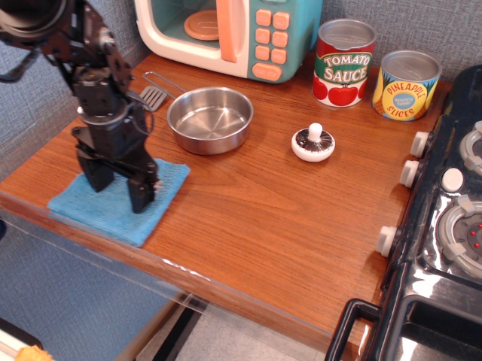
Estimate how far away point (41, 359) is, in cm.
25.5
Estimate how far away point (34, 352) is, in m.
0.257
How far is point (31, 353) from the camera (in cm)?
25.7
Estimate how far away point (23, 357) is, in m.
0.255
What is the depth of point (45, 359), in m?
0.254
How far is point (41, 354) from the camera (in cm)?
25.6
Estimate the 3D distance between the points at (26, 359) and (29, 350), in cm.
0.5
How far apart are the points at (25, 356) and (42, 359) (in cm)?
1.1
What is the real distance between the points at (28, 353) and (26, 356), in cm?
0.2
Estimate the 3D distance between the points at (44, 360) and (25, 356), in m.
0.011
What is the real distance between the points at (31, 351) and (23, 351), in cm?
0.4
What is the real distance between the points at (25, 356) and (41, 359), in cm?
1.0
